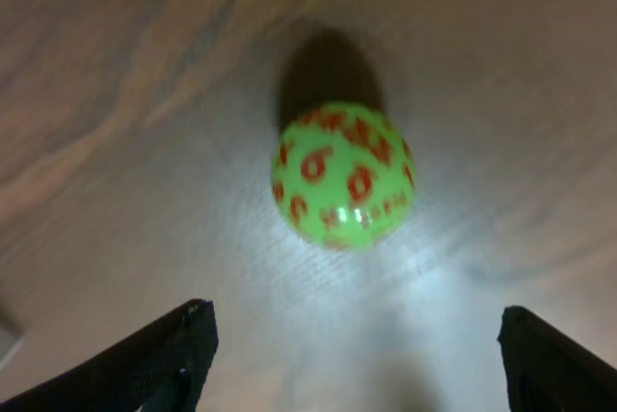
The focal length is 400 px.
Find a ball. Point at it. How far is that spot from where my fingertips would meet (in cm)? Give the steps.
Where the fingertips would meet: pixel (354, 335), depth ~ 9.5 cm
Ball: pixel (343, 171), depth ~ 15.4 cm
Ahead = object depth - fingertip depth = 15.4 - 9.5 = 5.9 cm
Right of the fingertips ~ -0.4 cm
Down from the fingertips ~ -4.2 cm
Total distance = sqrt(ahead**2 + right**2 + down**2) = sqrt(5.9**2 + (-0.4)**2 + (-4.2)**2) = 7.3 cm
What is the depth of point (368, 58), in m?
0.197
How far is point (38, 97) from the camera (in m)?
0.188
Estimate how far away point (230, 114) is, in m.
0.202
